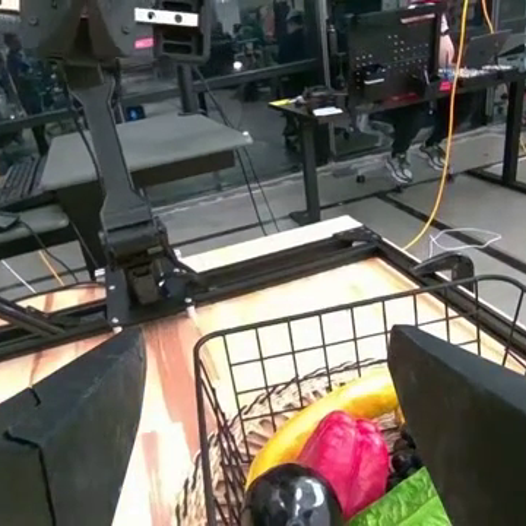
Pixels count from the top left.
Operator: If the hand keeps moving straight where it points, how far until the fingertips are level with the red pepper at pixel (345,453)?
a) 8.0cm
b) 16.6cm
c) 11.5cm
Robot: b
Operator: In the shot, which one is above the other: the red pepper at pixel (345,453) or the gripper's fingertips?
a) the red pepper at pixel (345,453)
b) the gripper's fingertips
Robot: b
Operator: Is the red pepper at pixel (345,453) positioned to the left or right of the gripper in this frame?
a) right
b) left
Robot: a
